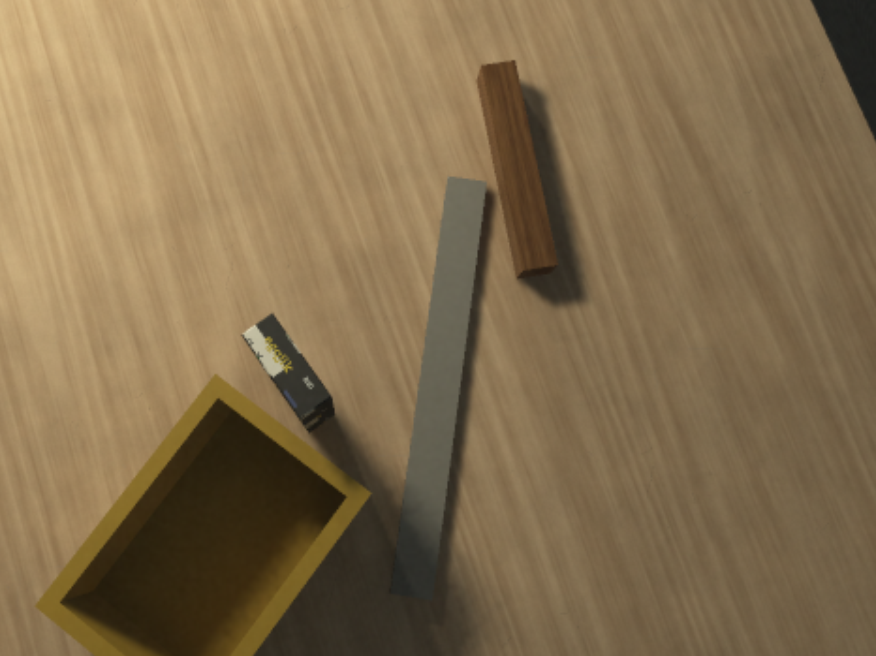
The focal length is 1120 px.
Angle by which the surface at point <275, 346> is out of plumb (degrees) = 90 deg
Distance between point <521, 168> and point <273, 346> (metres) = 0.194 m
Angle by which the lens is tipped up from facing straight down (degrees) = 10 deg
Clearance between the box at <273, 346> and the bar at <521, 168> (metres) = 0.129 m
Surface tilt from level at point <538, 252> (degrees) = 0 deg
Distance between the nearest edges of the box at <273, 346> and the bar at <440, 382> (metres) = 0.044 m
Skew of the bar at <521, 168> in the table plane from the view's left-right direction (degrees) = 80 deg
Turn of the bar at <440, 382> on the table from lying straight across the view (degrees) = 82 deg
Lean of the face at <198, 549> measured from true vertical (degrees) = 90 deg
